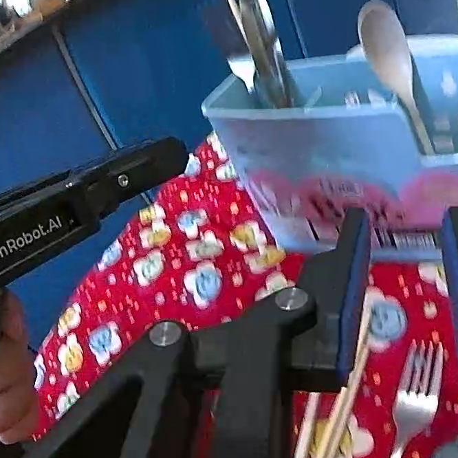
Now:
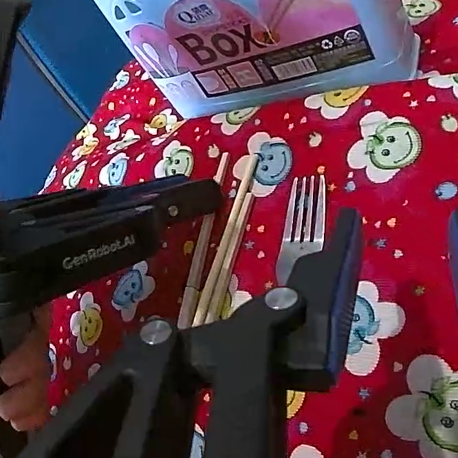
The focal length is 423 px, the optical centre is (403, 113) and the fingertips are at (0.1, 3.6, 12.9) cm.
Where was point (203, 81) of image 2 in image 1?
[317, 228]
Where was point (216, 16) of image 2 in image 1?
[358, 193]
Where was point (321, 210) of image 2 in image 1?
[437, 373]
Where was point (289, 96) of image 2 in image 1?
[402, 260]
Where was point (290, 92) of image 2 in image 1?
[404, 257]
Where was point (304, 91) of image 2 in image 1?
[418, 259]
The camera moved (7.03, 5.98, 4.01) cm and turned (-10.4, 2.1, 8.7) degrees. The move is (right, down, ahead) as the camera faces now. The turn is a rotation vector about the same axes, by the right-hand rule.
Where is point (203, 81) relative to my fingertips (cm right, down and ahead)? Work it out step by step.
Match in image 1: (317, 228)
Lens distortion: too large to triangulate
Estimated depth ≈ 25.6 cm
Right of the camera ≈ -13.2 cm
Down from the camera ≈ -2.1 cm
From the fingertips = (right, down, depth) − fingertips = (-13.2, -2.1, 25.6) − (0.1, 3.6, 12.9) = (-13.3, -5.7, 12.7) cm
Between the fingers? no
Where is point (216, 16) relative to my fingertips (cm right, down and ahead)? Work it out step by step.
Match in image 1: (358, 193)
Lens distortion: too large to triangulate
Estimated depth ≈ 21.0 cm
Right of the camera ≈ -10.2 cm
Down from the camera ≈ -5.3 cm
From the fingertips = (right, down, depth) − fingertips = (-10.2, -5.3, 21.0) − (0.1, 3.6, 12.9) = (-10.3, -8.9, 8.1) cm
Between the fingers? no
